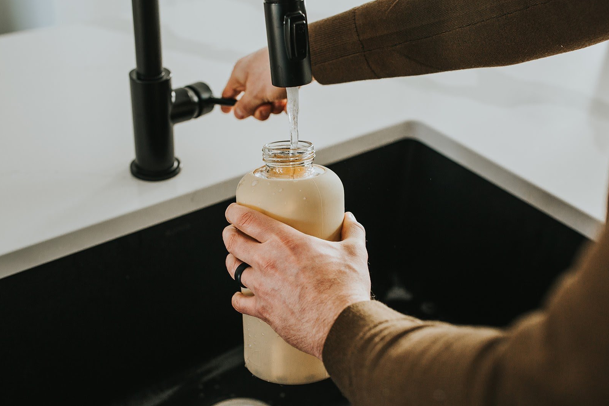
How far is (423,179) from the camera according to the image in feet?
3.15

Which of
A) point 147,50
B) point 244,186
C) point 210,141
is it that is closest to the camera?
point 244,186

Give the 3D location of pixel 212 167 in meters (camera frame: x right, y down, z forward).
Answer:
(-0.12, -0.05, 0.80)

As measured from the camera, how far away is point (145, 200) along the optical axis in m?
0.72

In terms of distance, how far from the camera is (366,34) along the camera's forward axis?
765mm

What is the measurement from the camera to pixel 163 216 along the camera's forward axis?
28.5 inches

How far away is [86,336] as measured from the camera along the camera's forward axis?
28.0 inches

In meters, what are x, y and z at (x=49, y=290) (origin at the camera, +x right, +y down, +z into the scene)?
(-0.28, 0.10, 0.66)

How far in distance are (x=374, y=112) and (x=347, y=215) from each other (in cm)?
41

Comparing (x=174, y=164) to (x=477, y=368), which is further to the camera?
(x=174, y=164)

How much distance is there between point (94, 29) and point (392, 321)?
1.08 meters

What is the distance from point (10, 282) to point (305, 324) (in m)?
0.34

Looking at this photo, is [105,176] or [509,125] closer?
[105,176]

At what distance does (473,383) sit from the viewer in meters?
0.33

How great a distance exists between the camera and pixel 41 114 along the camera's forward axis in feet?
3.02

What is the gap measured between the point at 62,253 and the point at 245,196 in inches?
9.5

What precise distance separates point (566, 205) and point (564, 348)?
51cm

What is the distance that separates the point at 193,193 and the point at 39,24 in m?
2.18

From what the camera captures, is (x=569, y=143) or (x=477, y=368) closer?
(x=477, y=368)

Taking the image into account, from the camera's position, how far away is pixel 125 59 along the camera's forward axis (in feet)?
3.74

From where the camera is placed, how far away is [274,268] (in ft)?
1.61

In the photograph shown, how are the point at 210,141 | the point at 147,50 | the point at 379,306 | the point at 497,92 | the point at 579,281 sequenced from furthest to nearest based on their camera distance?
the point at 497,92, the point at 210,141, the point at 147,50, the point at 379,306, the point at 579,281

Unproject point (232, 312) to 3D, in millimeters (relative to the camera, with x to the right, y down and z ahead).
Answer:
(-100, 152, 843)
